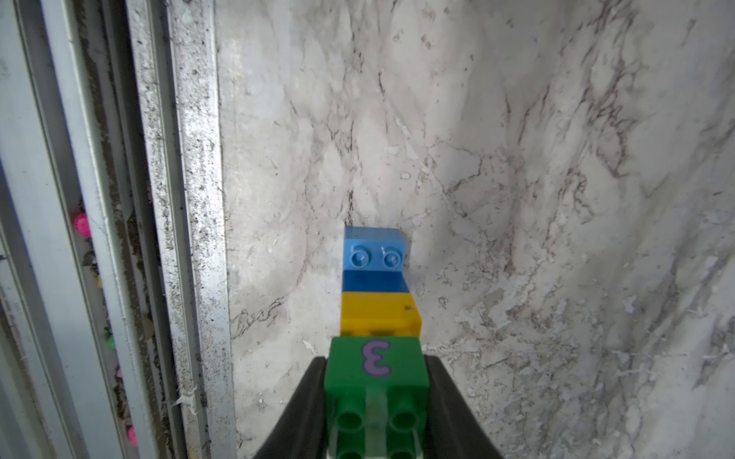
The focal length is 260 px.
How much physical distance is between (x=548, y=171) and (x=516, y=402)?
0.17 m

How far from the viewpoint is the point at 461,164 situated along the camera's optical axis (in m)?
0.14

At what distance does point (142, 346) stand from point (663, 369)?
1.268 ft

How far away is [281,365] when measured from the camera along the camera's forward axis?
0.17 metres

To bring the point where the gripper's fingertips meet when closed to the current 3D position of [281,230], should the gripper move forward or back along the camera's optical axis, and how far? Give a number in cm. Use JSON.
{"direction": "forward", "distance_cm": 4.8}

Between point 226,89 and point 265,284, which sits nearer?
point 226,89

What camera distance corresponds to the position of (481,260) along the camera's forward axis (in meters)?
0.16

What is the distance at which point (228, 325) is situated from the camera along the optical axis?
0.519 feet

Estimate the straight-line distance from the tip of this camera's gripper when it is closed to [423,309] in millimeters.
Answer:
81

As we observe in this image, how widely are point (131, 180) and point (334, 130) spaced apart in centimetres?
11.8

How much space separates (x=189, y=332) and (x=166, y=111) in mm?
134

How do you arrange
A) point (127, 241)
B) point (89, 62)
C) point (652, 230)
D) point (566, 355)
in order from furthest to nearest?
point (566, 355), point (652, 230), point (127, 241), point (89, 62)

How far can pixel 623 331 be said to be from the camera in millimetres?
192

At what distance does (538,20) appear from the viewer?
0.12 m

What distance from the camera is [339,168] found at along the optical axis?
137mm

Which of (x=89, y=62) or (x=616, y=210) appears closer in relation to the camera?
(x=89, y=62)

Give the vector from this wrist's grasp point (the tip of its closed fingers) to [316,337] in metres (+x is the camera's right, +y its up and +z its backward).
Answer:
(-0.035, -0.015, -0.071)

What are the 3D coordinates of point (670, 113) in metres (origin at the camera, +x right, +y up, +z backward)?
(0.171, 0.061, -0.145)

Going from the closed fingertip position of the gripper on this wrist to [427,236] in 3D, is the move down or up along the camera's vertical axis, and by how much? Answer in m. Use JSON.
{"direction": "up", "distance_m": 0.046}

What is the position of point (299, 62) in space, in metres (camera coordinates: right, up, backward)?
(-0.033, 0.072, -0.121)

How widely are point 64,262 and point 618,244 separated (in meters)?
0.32

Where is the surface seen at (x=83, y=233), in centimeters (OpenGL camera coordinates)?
(-14.9, -0.3, -13.3)

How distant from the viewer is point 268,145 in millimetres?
130

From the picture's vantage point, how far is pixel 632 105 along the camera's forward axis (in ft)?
0.47

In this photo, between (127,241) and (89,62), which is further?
(127,241)

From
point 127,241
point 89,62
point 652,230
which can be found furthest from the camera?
point 652,230

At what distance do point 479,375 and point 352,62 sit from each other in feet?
0.69
